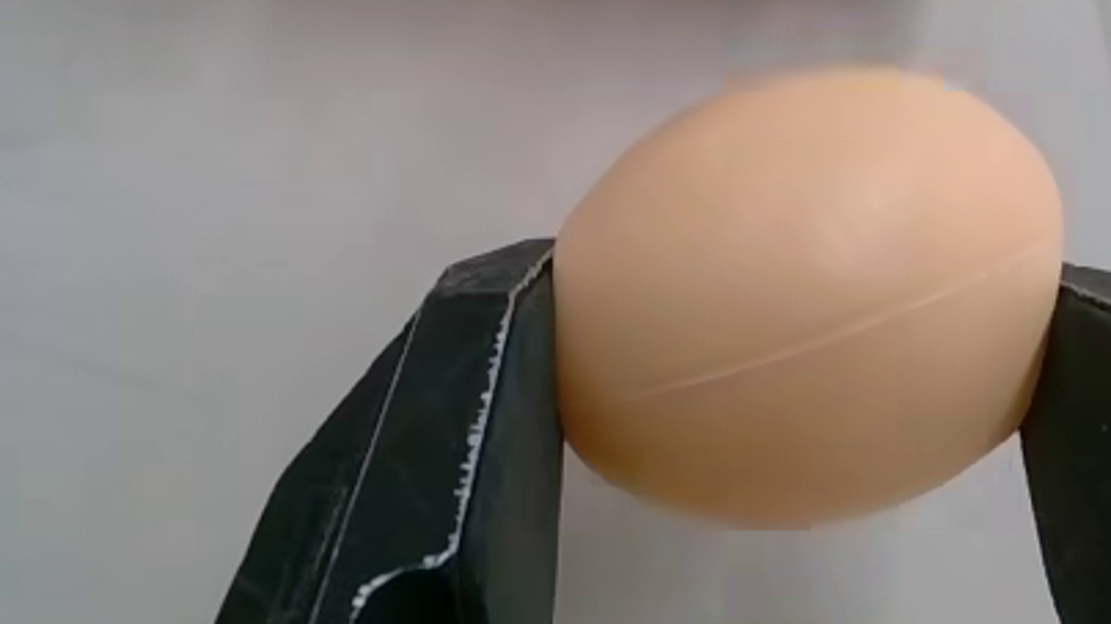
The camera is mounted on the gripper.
Query: Does the loose egg fit in 0.02 metres of space side to side? Answer in JSON.
Result: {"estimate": false}
